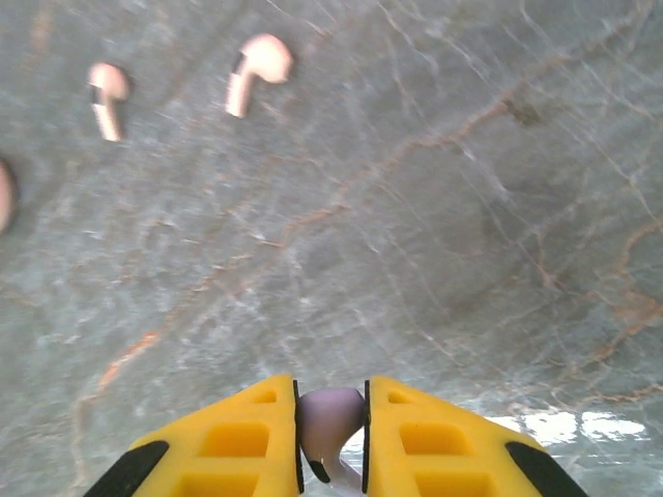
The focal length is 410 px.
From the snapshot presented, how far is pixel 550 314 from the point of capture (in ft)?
0.395

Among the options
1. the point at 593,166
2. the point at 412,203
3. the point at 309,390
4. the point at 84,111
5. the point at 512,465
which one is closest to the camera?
the point at 512,465

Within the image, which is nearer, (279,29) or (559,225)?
(559,225)

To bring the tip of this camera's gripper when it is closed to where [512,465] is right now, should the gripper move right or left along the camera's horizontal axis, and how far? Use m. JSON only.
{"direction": "right", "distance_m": 0.025}

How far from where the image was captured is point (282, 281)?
158 mm

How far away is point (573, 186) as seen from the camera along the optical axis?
116 millimetres

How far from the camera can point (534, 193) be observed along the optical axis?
0.120m

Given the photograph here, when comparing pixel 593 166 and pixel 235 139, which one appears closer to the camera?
pixel 593 166

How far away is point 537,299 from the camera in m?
0.122

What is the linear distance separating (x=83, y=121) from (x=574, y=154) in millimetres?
214

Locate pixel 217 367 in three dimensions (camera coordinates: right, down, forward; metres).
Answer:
(-0.051, 0.053, 0.174)

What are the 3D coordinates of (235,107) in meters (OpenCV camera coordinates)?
(-0.038, -0.053, 0.154)

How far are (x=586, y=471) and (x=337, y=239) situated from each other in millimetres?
105

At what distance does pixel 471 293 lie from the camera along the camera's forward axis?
129mm

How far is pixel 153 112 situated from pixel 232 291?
3.47 inches

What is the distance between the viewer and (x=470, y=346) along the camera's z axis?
13.0 cm

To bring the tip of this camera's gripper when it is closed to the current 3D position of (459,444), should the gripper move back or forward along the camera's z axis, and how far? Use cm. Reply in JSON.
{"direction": "back", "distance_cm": 2.4}

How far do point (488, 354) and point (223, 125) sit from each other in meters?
0.131

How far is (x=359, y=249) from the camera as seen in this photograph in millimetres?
144

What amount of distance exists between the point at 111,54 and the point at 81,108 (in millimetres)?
32

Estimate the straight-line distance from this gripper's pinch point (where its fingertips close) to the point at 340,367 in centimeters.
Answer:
5.7

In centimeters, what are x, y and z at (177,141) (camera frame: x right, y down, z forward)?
(-6.8, -4.5, 17.5)

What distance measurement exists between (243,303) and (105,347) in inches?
3.61

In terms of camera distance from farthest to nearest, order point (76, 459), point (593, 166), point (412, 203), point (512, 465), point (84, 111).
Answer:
point (76, 459) > point (84, 111) > point (412, 203) > point (593, 166) > point (512, 465)

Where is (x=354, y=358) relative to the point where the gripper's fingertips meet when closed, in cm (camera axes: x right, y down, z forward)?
(0.7, 0.6, 5.4)

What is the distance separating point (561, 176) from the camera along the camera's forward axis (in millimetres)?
117

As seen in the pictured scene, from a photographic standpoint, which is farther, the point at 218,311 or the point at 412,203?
the point at 218,311
